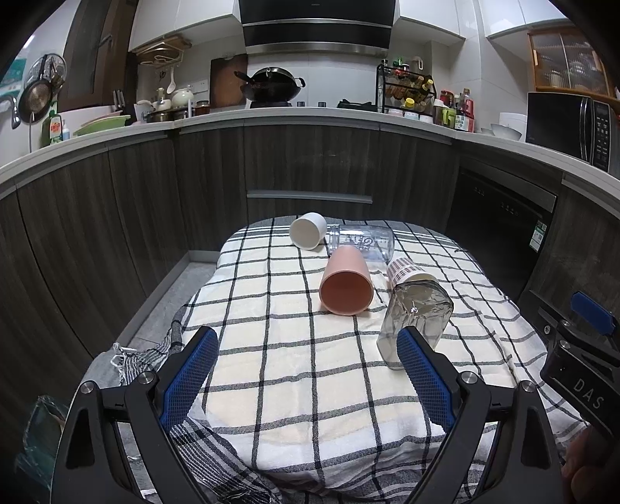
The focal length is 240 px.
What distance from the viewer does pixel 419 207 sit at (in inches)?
41.37

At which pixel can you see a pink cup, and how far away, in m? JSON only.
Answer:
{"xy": [346, 280], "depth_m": 0.335}

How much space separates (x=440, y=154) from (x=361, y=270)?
949 millimetres

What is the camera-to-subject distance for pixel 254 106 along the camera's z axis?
1051 mm

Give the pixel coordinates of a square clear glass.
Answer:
(417, 316)

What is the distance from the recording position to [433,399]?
0.223 ft

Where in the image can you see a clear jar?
(362,242)

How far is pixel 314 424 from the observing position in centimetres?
19.4

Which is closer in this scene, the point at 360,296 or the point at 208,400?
the point at 208,400

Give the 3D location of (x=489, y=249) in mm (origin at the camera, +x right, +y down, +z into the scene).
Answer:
(685, -51, 702)

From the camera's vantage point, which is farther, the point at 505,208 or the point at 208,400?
the point at 505,208

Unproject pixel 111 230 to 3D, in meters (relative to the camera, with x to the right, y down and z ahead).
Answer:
(-0.720, -0.119, 0.647)

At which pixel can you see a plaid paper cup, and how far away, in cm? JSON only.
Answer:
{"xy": [405, 271], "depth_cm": 33.0}

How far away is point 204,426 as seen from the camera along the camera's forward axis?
0.17 meters

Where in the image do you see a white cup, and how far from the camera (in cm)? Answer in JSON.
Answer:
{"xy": [307, 230], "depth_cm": 47.9}

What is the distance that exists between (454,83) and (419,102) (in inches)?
12.55

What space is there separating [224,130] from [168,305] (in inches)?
34.36

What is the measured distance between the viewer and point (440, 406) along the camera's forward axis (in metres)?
0.06

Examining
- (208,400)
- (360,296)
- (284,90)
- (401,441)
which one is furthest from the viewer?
(284,90)

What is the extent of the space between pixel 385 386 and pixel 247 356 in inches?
6.49

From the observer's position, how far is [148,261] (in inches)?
35.69

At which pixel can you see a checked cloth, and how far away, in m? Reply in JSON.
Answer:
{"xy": [294, 372], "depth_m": 0.249}

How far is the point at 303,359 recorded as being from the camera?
0.874 feet
